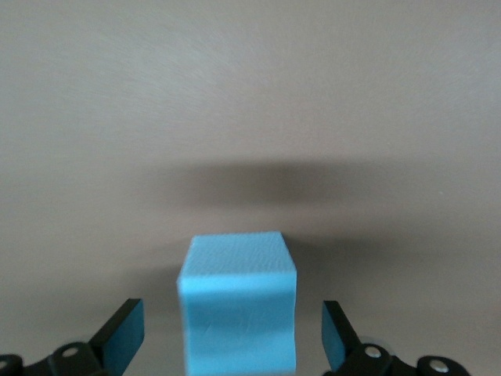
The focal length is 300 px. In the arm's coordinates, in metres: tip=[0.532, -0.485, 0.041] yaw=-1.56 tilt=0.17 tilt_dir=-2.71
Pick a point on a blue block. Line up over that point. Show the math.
Blue block: pixel (237, 310)
Spot straight below the gripper: (233, 306)
Offset right in the picture ~ 0.002 m
Offset up in the picture ~ 0.011 m
Picture right, in the arm's axes = (cos(yaw), sin(yaw)) = (cos(-1.56), sin(-1.56)) = (0.011, -1.000)
Picture up, in the arm's axes = (-sin(yaw), cos(yaw)) = (1.000, 0.011)
Move = offset right * picture right + offset up * picture up = 0.002 * (0.011, -1.000) + 0.011 * (1.000, 0.011) = (0.011, -0.002) m
Goal = tip + move = (0.532, -0.485) + (0.011, -0.002) = (0.543, -0.487) m
Length of the move = sqrt(0.011**2 + (-0.002)**2) = 0.011 m
Lined up to begin with (within 0.02 m)? 0.011 < 0.02, so yes
